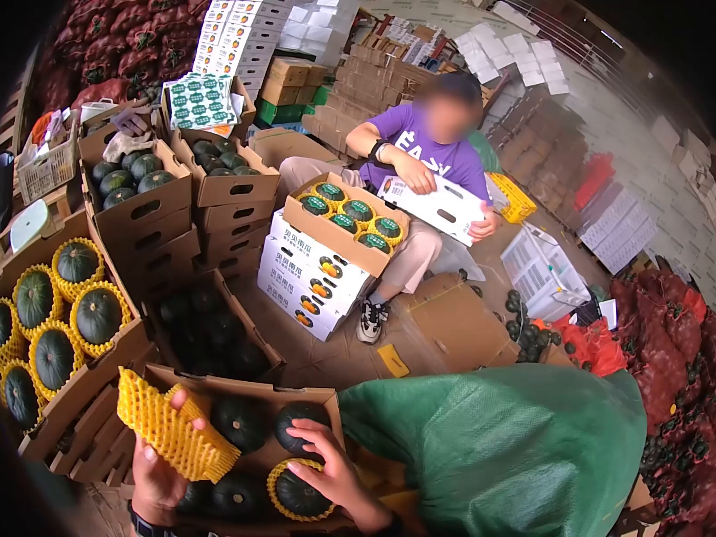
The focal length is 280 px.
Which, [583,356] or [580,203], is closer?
[583,356]

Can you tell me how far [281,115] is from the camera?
1658 mm

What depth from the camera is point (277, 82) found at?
1.40 meters

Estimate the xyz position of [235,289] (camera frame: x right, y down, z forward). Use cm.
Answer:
(-47.3, 8.0, 98.7)

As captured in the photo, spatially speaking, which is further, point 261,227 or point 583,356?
point 583,356

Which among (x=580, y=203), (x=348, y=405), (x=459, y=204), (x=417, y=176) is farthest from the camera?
(x=580, y=203)

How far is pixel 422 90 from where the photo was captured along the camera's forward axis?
783mm

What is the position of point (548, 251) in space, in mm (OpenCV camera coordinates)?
(1384, -120, 1662)

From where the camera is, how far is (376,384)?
56.7 cm

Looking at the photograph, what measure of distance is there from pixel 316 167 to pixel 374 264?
0.46 metres

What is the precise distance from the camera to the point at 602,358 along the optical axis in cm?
128.0

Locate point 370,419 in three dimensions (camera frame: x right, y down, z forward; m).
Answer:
(0.018, 0.330, 0.538)

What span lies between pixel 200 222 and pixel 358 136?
20.53 inches

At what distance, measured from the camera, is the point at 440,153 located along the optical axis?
0.89m

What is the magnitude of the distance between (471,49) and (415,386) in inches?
163.17

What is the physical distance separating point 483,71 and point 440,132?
320.6 centimetres

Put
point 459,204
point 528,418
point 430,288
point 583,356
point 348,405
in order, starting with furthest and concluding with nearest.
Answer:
point 583,356 → point 430,288 → point 459,204 → point 348,405 → point 528,418

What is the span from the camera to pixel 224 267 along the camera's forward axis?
927 millimetres

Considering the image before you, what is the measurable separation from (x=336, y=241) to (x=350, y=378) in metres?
0.47

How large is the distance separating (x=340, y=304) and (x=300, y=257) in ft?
0.62

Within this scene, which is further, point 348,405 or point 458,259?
point 458,259

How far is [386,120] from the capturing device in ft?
2.72

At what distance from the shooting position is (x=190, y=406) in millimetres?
243
